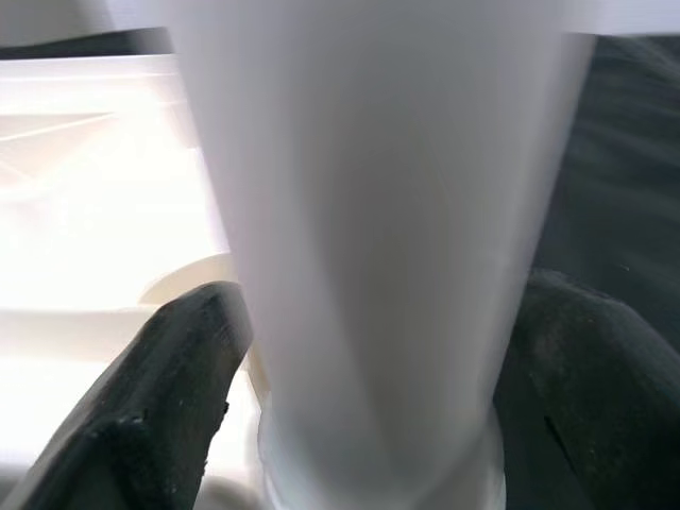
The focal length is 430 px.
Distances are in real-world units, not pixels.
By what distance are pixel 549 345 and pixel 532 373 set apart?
1.1 cm

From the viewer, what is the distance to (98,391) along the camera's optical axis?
0.067 m

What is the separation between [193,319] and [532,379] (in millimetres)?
66

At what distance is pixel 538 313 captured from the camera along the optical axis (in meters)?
0.082

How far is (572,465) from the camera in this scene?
74mm

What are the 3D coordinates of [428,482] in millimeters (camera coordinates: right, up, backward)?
(16, -41, -76)

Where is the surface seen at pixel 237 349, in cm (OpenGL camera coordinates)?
(-2.0, -2.0, -8.6)

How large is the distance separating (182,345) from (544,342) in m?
0.063

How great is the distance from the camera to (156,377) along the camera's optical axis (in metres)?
0.063

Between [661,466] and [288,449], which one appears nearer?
[661,466]

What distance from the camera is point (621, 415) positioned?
6.3 cm

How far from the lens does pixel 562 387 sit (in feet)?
0.235

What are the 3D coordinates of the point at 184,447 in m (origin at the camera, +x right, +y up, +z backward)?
(-0.024, -0.031, -0.067)

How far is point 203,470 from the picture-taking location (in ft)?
0.255

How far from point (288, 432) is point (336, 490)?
14 millimetres

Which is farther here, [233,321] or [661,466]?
[233,321]

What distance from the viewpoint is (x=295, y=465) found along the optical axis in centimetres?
8.0

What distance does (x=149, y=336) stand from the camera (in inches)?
3.13

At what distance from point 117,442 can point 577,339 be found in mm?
73
